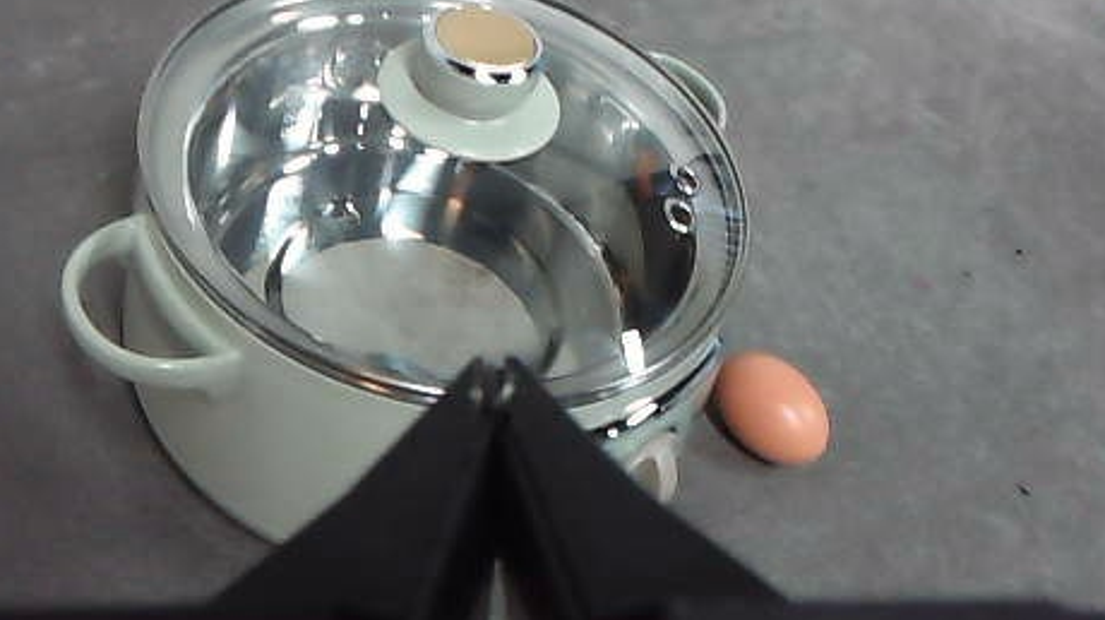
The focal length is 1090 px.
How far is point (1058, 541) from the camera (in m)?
0.531
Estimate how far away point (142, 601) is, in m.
0.416
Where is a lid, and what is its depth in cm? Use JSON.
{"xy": [327, 179], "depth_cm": 50.1}
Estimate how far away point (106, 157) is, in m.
0.575
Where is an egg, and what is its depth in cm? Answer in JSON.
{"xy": [772, 407], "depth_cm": 50.8}
